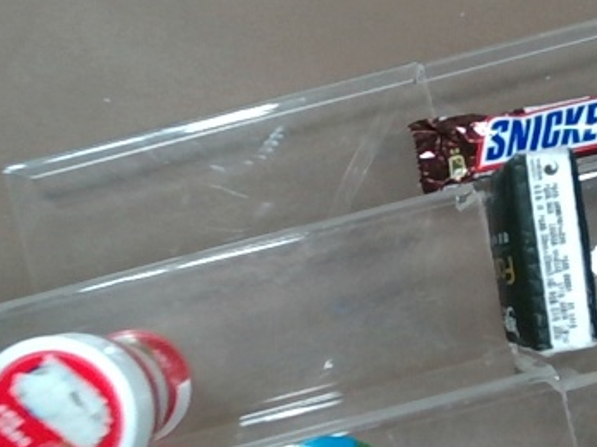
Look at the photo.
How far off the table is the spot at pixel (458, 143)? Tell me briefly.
It's 42 millimeters up.
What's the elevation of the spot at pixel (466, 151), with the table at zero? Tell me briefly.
It's 43 millimeters up.
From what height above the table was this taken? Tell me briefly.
It's 383 millimeters up.
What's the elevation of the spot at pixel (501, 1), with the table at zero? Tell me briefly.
It's 0 millimeters up.
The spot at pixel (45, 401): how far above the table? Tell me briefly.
Its height is 171 millimeters.
